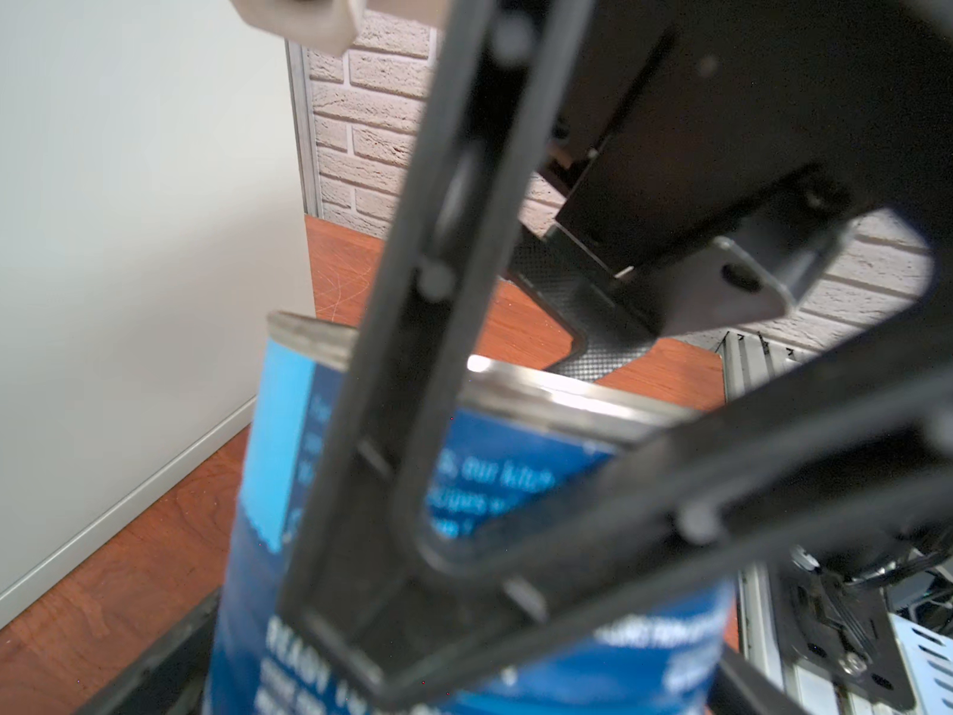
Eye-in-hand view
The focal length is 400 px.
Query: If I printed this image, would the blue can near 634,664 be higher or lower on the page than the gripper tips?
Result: lower
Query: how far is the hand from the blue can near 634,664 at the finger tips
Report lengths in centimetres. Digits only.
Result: 6.0
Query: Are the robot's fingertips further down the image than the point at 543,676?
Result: no
